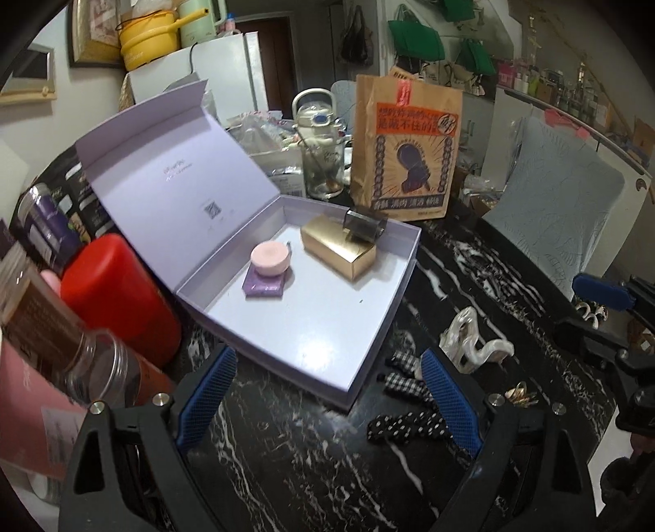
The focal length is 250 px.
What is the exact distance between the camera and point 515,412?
2.23 inches

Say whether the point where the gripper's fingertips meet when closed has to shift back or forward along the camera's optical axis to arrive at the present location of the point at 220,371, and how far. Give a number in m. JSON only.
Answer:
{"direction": "back", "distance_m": 0.039}

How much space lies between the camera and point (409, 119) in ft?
0.915

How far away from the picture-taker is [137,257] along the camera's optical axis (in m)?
0.237

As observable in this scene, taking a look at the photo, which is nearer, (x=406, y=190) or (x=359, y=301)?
(x=359, y=301)

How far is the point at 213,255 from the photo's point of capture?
0.295 metres

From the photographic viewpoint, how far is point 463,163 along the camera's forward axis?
1.589m

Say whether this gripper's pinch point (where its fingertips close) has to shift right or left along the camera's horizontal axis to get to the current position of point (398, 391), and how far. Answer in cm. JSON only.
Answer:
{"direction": "right", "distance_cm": 6.7}

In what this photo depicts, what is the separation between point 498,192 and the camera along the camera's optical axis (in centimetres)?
137.9

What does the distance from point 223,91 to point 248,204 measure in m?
0.752

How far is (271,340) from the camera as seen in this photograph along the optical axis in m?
0.272

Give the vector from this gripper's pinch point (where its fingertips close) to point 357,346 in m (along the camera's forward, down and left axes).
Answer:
(0.131, 0.040, -0.033)

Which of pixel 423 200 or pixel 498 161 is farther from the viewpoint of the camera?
pixel 498 161

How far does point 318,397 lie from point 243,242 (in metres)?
0.227

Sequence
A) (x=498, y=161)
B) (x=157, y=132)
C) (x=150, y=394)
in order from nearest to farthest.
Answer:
(x=150, y=394)
(x=157, y=132)
(x=498, y=161)

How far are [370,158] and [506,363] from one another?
319 millimetres

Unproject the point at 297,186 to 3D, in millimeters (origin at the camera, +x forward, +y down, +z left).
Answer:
(420, -158, 51)

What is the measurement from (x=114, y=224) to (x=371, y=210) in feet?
1.124

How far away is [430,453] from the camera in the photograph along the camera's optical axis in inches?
7.02

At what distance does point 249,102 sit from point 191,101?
25.73 inches

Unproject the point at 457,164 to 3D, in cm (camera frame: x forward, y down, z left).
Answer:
(160.9, -86.9, -100.8)

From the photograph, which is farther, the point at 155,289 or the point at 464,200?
the point at 464,200

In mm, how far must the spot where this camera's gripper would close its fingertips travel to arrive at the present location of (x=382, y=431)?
116

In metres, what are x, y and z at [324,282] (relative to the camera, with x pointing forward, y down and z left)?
(0.325, 0.007, 0.003)

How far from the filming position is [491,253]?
34.5 cm

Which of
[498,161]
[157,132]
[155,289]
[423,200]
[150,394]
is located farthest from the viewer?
[498,161]

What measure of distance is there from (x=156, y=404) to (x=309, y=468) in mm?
182
